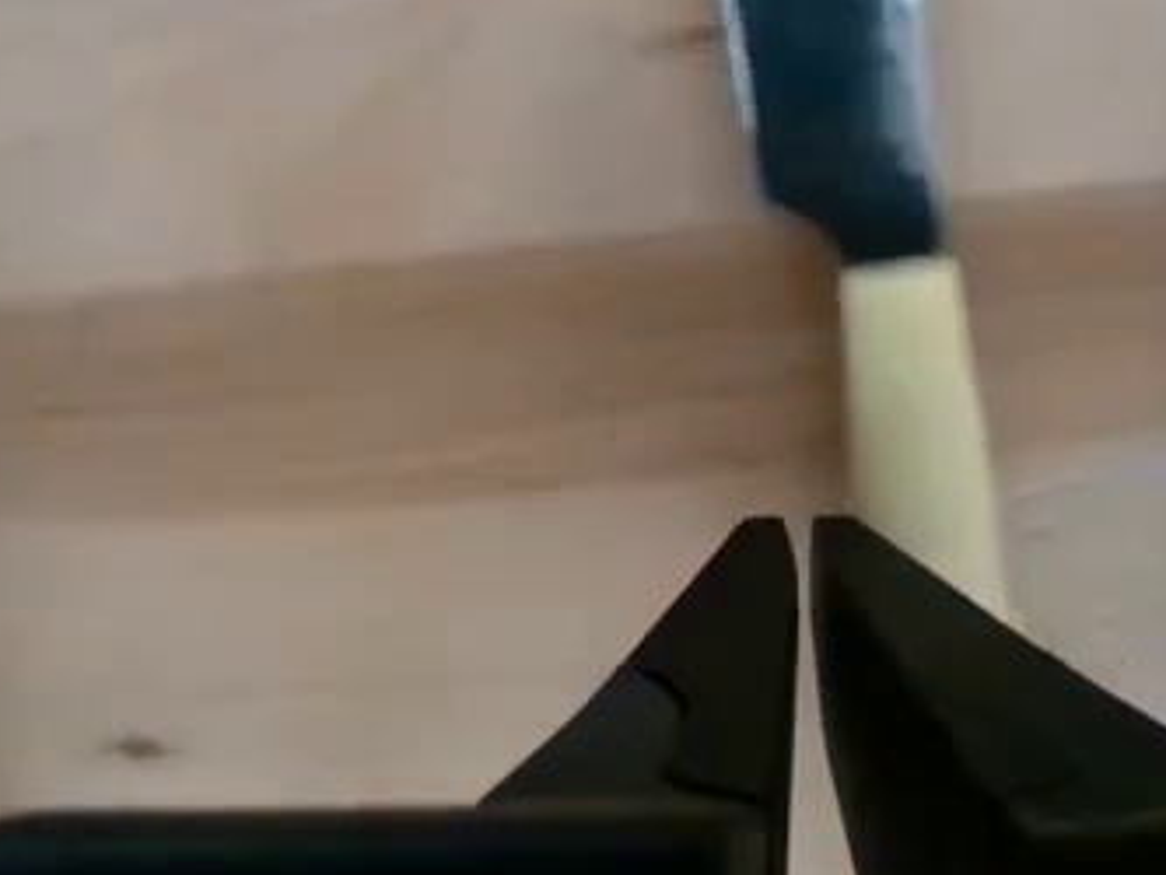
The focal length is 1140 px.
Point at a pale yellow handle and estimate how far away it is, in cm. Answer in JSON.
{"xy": [926, 488], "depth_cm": 11.6}
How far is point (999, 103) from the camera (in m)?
0.11
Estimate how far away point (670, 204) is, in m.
0.11
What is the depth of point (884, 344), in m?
0.11
